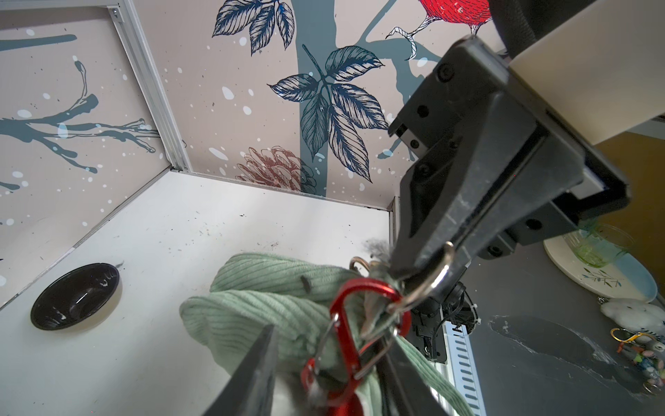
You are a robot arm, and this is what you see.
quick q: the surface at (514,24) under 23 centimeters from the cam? yes
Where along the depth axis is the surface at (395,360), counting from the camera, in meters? approximately 0.076 meters
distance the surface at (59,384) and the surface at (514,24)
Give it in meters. approximately 0.664 meters
